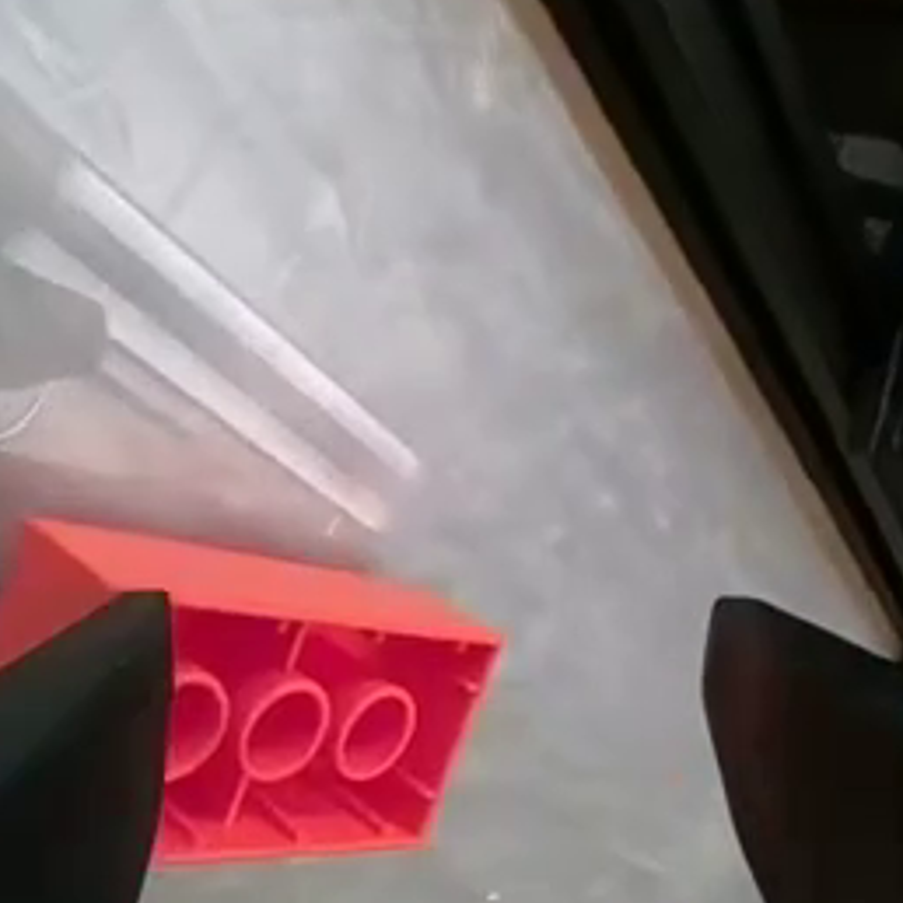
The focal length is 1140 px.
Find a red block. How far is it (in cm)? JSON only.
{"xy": [337, 663], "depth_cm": 14.7}
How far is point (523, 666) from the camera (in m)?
0.201
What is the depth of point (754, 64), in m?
0.166
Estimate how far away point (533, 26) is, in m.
0.155
